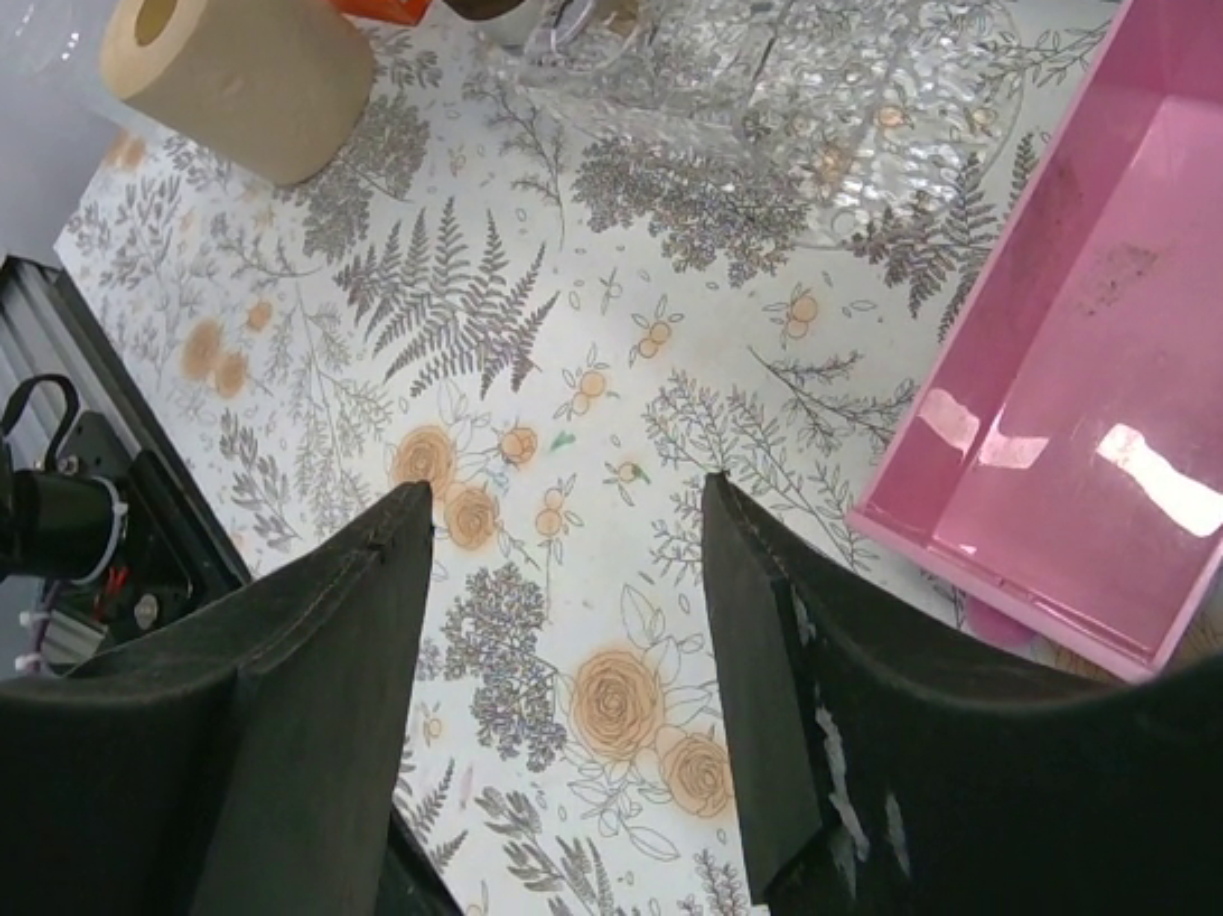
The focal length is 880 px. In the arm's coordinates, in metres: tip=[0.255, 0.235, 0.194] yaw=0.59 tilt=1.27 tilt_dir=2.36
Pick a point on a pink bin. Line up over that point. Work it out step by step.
Pink bin: at (1094, 433)
Where the gripper would land: (871, 596)
Gap right in the picture ≈ 0.073 m
Gap up in the picture ≈ 0.043 m
Picture right, in the arm's axes = (cos(yaw), sin(yaw)) = (cos(0.59), sin(0.59)) = (0.831, 0.556)
Picture up, in the arm's axes = (-sin(yaw), cos(yaw)) = (-0.556, 0.831)
Move = gap right · picture right + gap up · picture up = 0.073 · (0.831, 0.556) + 0.043 · (-0.556, 0.831) = (0.037, 0.076) m
Goal = tip + move = (0.255, 0.235) + (0.037, 0.076) = (0.292, 0.311) m
Length of the move = √(0.037² + 0.076²) = 0.085 m
Already lined up (within 0.02 m)? 0.085 ≥ 0.02, so no
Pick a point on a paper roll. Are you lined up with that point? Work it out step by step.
Paper roll: at (222, 48)
Where the gripper would land: (871, 596)
Gap right in the picture ≈ -0.265 m
Gap up in the picture ≈ 0.278 m
Picture right, in the arm's axes = (cos(yaw), sin(yaw)) = (cos(0.59), sin(0.59)) = (0.831, 0.556)
Picture up, in the arm's axes = (-sin(yaw), cos(yaw)) = (-0.556, 0.831)
Move = gap right · picture right + gap up · picture up = -0.265 · (0.831, 0.556) + 0.278 · (-0.556, 0.831) = (-0.375, 0.084) m
Goal = tip + move = (0.255, 0.235) + (-0.375, 0.084) = (-0.120, 0.319) m
Length of the move = √((-0.375)² + 0.084²) = 0.384 m
Lined up (within 0.02 m)? 0.384 ≥ 0.02, so no
